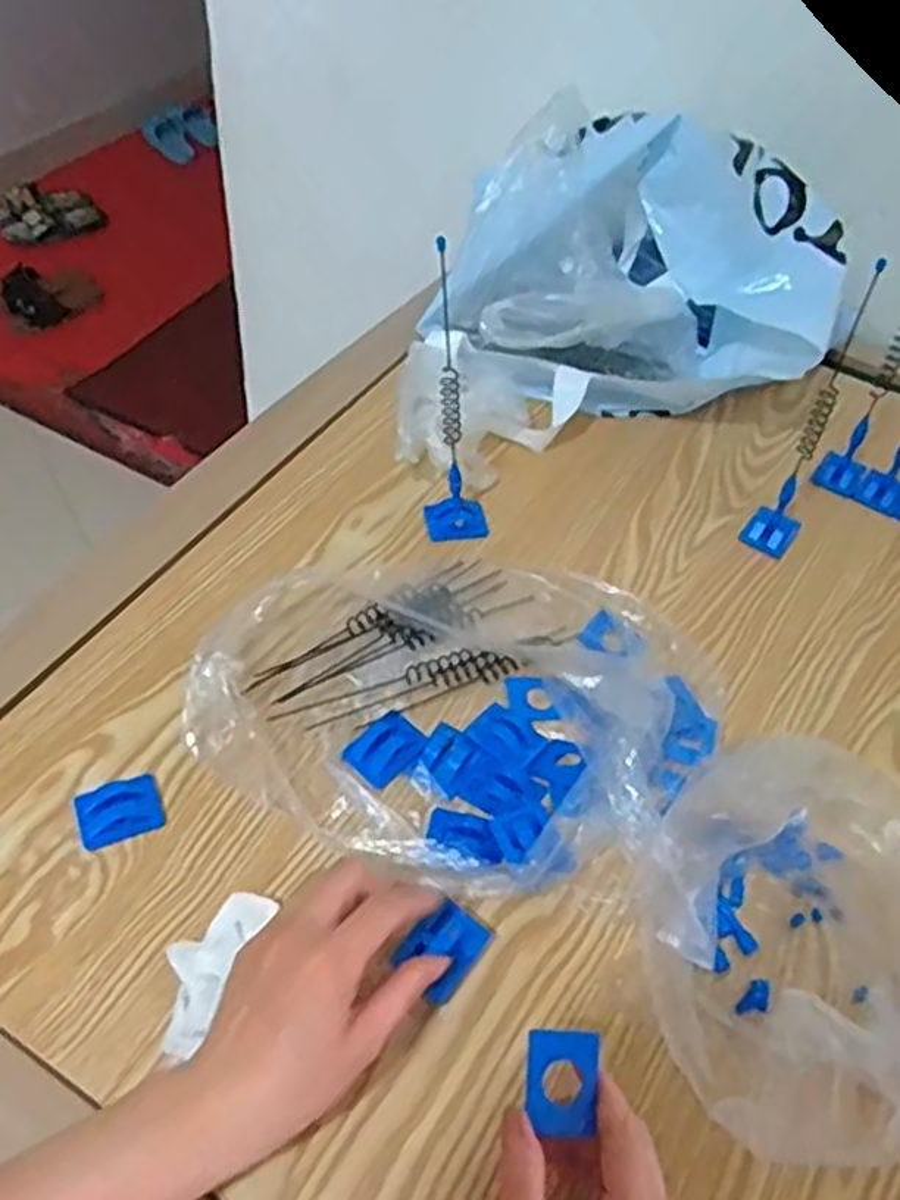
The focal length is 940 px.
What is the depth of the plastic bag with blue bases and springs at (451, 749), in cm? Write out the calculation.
Opposite edges: (183, 728), (719, 728)
Physical size ≈ 33.1 cm
Size in the image = 719 - 183 = 536 px
Depth = focal length · physical size / size in the image = 940 · 33.1 / 536 = 58.0 cm
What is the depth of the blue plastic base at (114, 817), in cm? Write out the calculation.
Opposite edges: (76, 827), (162, 798)
Physical size ≈ 5.1 cm
Size in the image = √((162 - 76)² + (827 - 798)²) = 91 px
Depth = focal length · physical size / size in the image = 940 · 5.1 / 91 = 52.7 cm
